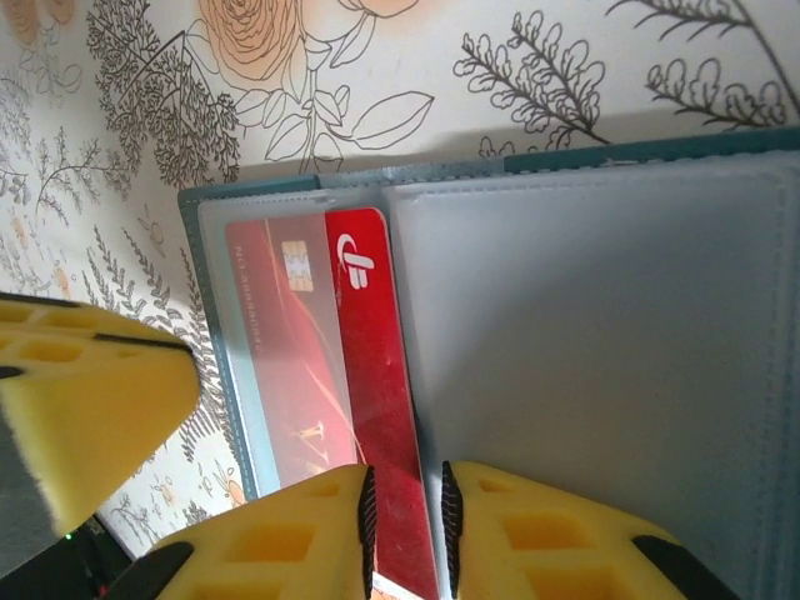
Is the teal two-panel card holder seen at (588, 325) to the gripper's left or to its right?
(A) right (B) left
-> A
